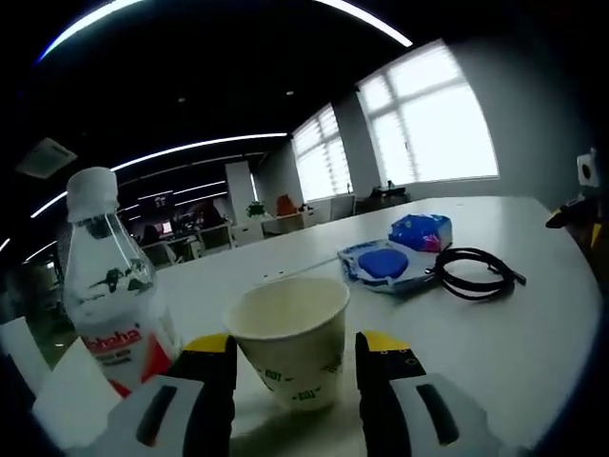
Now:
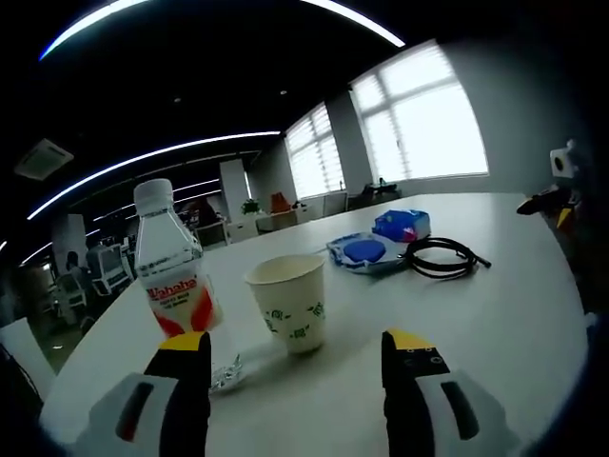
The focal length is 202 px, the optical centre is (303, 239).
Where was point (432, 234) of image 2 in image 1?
[455, 243]
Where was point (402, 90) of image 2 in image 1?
[410, 91]
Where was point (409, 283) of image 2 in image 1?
[441, 304]
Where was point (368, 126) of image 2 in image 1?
[376, 127]
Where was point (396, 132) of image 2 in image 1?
[404, 134]
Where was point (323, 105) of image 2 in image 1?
[329, 106]
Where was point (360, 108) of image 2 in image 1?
[367, 109]
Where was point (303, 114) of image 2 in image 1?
[309, 116]
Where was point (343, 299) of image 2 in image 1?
[364, 328]
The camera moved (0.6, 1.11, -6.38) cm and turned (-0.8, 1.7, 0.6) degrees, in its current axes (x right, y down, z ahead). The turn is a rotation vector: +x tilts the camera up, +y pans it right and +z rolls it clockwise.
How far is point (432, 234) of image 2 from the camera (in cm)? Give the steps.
Same point in image 1: (455, 243)
Lens distortion: too large to triangulate
Estimated depth ≈ 43.7 cm
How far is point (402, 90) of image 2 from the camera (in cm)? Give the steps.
Same point in image 1: (410, 91)
Lens distortion: too large to triangulate
Estimated depth ≈ 194.6 cm
